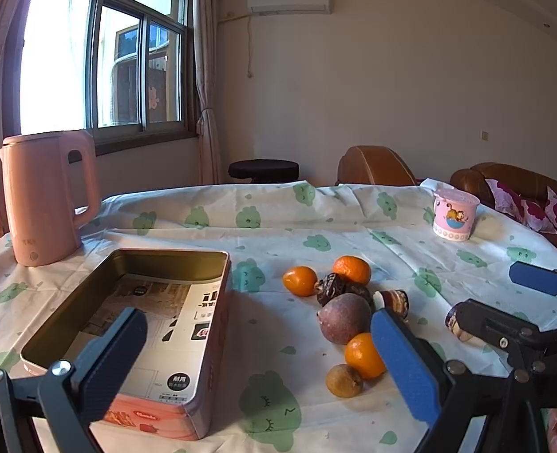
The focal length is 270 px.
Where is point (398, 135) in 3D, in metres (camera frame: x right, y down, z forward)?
(1.187, -0.885, 2.372)

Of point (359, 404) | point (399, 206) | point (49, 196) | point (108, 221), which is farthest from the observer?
point (399, 206)

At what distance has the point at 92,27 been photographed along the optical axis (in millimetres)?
946

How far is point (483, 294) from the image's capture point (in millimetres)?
289

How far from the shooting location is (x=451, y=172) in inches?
93.86

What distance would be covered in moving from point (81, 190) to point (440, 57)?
318.2 cm

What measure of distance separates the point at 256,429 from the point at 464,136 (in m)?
3.053

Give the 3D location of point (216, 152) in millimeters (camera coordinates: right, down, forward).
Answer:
(-569, -688, 2409)

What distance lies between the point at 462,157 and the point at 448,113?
0.488m

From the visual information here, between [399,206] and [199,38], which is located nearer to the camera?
[399,206]

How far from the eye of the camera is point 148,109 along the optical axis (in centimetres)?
167.5

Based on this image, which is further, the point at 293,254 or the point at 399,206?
the point at 399,206

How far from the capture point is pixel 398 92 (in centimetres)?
222.0

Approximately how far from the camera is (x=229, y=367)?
20.3 centimetres

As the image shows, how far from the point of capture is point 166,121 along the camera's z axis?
196.8cm

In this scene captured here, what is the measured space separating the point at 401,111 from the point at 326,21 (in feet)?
3.747

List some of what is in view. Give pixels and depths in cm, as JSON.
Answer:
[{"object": "pink kettle", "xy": [44, 195], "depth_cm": 30.7}, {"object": "open tin", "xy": [159, 327], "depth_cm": 23.7}]

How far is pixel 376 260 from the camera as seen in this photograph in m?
0.379
